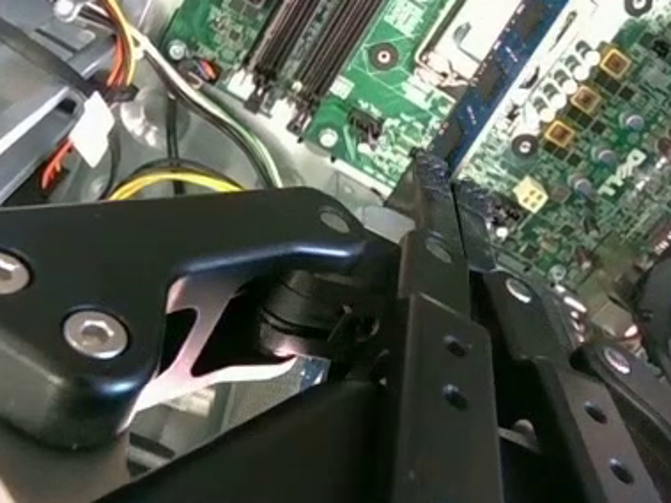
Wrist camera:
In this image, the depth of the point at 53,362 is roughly 0.070 m.
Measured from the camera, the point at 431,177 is 0.159 m away.
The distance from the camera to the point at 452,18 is 0.279 m.
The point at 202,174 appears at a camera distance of 0.298 m.
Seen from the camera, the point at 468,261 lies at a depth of 0.127 m.
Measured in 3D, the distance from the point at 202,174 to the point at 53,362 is 0.234 m.
